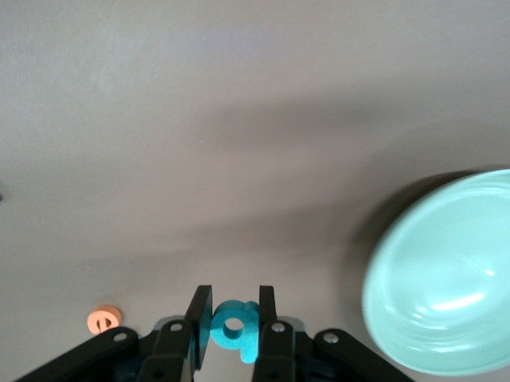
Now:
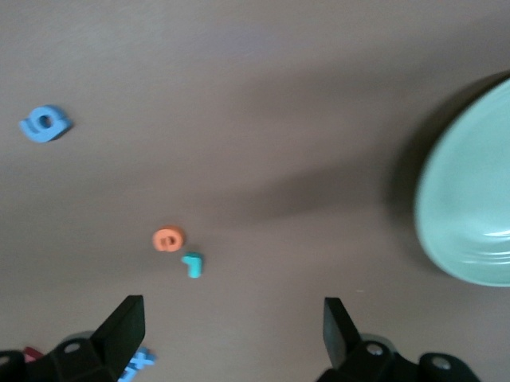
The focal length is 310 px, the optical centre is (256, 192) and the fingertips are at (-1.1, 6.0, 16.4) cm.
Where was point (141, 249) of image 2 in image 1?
[74, 330]
